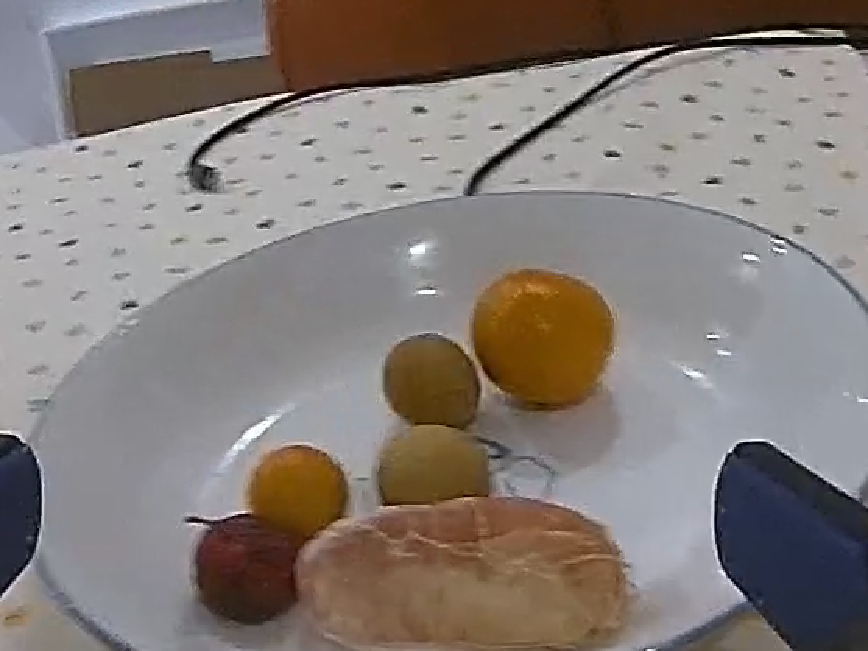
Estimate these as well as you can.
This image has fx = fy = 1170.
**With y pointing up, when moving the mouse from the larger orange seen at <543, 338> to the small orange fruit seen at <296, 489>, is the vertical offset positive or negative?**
negative

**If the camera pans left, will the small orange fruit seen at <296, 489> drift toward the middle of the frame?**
yes

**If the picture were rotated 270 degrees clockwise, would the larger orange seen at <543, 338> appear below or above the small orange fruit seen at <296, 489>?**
above

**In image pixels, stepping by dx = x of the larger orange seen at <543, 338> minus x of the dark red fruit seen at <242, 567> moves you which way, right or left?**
right

